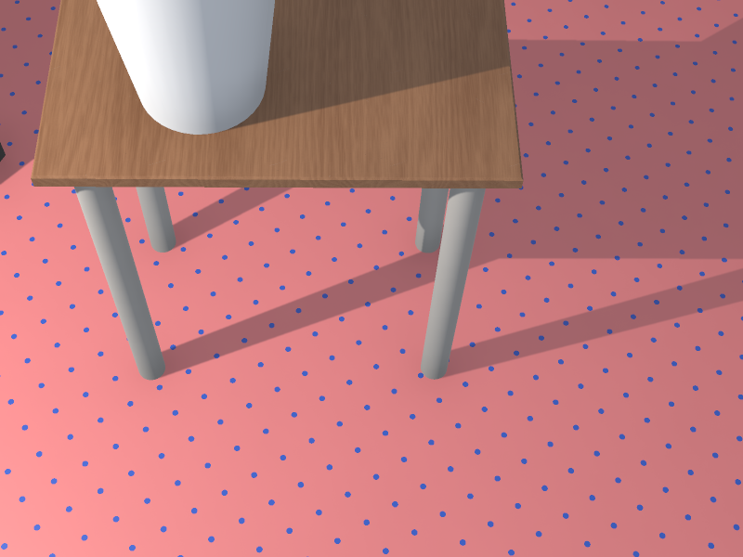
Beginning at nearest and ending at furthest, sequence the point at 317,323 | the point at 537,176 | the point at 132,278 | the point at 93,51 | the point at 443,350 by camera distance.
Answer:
the point at 93,51, the point at 132,278, the point at 443,350, the point at 317,323, the point at 537,176

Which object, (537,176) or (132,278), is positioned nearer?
(132,278)

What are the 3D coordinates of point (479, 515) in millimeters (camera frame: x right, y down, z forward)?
(62, 136, 629)

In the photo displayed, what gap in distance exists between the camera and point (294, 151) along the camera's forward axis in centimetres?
48.8

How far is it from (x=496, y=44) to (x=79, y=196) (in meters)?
0.208

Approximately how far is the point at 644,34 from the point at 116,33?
0.494m

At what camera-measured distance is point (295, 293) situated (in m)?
0.699

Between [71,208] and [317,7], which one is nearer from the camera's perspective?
[317,7]

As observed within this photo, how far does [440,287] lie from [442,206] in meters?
0.108

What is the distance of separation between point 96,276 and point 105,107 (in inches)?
8.83

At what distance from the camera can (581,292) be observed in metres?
0.706

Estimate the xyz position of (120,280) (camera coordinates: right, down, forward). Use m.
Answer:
(-0.129, 0.001, 0.561)

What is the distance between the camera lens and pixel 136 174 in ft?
1.571

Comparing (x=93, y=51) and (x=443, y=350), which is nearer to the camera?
(x=93, y=51)

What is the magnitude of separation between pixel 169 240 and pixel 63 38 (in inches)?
8.16

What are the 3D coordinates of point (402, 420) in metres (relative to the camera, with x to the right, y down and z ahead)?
(0.019, 0.085, 0.657)

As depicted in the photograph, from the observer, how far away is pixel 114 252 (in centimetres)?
53.8

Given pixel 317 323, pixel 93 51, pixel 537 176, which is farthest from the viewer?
pixel 537 176

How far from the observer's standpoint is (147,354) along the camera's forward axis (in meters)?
0.636

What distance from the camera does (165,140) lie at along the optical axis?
1.602ft

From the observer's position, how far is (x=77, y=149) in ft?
1.589

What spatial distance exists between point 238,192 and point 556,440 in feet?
0.872

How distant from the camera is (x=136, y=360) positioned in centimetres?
64.8
